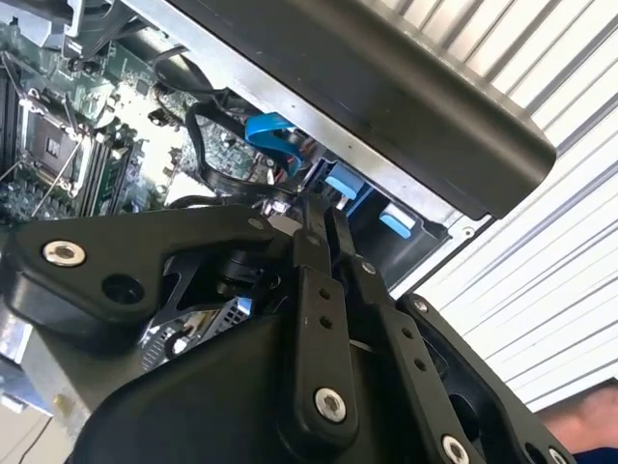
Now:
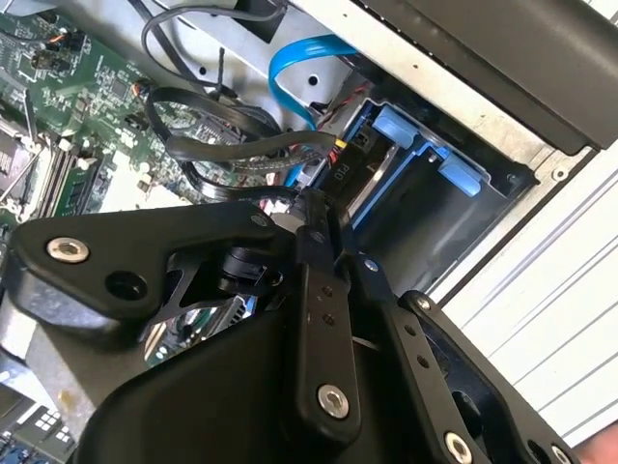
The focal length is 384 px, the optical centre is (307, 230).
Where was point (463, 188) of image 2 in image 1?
[398, 232]
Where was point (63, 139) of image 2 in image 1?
[98, 132]
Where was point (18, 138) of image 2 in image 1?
[63, 128]
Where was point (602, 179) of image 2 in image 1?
[585, 181]
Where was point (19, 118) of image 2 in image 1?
[62, 111]
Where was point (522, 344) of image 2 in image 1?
[502, 320]
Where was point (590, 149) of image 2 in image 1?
[490, 217]
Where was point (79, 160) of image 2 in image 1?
[113, 151]
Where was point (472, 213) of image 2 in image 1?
[418, 240]
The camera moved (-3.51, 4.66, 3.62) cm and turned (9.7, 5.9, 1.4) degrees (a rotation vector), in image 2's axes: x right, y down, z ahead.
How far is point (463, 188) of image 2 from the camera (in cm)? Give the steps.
Match in image 1: (398, 232)
Lens distortion: small
Corrected for the turn = (398, 232) rotated by (-9.7, -5.9, -1.4) degrees = (359, 295)
Parallax in y = 295 - 188 = 107 px
Pixels from centre = 295 - 230 = 65 px
Depth = (focal length * move down - pixels from centre * move ahead) / parallax = (384 * 4.66 - 65 * 3.62) / 107 = (1789.44 - 235.3) / 107 = 1554.14 / 107 = 14.5 cm
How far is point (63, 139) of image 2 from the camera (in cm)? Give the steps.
Match in image 1: (98, 132)
Lens distortion: small
Corrected for the turn = (98, 132) rotated by (-9.7, -5.9, -1.4) degrees = (49, 201)
Parallax in y = 201 - 139 = 62 px
Pixels from centre = 201 - 230 = -29 px
Depth = (focal length * move down - pixels from centre * move ahead) / parallax = (384 * 4.66 - (-29) * 3.62) / 62 = (1789.44 - (-104.98)) / 62 = 1894.42 / 62 = 30.6 cm
